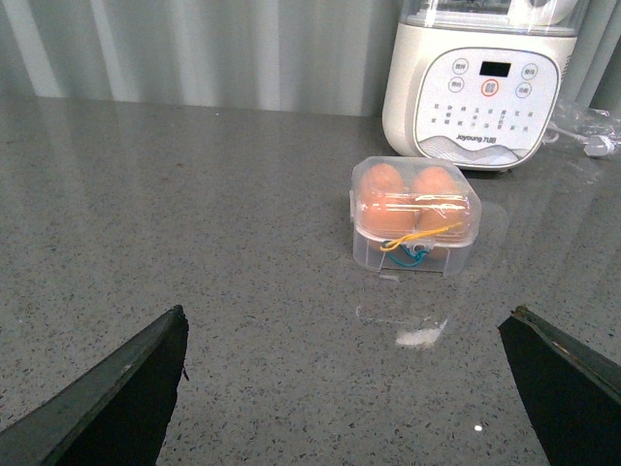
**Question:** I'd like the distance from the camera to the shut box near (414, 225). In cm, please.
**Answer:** The depth is 29.3 centimetres.

